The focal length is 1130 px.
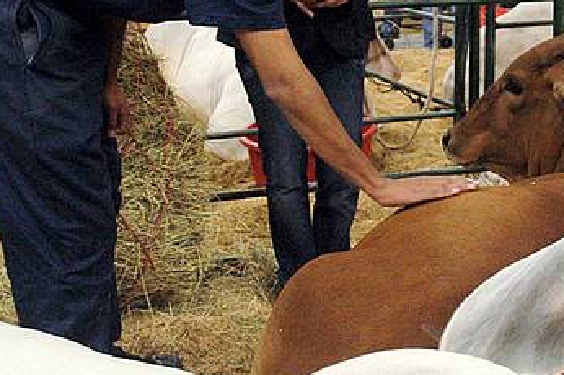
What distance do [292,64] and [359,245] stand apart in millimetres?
525

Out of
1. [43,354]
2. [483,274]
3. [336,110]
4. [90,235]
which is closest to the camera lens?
[43,354]

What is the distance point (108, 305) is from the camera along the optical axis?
3233 millimetres

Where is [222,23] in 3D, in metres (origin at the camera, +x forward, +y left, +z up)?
(2.64, 0.14, 0.38)

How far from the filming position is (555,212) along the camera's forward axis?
284cm

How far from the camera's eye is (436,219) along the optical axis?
110 inches

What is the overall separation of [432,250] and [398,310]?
20cm

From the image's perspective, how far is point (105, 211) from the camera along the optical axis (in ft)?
10.3

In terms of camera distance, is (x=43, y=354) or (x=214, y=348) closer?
(x=43, y=354)

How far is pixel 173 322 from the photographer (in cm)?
424

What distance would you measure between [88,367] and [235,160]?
4.61m

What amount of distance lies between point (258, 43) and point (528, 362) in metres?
1.27

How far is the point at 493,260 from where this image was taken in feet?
8.50

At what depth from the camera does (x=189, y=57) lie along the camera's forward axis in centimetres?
682

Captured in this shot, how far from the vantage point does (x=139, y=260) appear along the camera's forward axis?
4.37m

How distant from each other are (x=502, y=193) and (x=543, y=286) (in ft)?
4.23

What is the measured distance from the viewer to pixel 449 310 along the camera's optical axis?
248 centimetres

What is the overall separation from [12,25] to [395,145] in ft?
12.4

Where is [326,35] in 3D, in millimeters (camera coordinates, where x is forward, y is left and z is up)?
(3630, -144, 490)

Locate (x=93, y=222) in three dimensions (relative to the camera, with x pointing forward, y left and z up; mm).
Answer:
(3109, 495, -91)

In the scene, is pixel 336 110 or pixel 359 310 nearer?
pixel 359 310

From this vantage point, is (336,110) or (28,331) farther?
(336,110)

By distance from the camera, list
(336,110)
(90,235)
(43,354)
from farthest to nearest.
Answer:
(336,110)
(90,235)
(43,354)
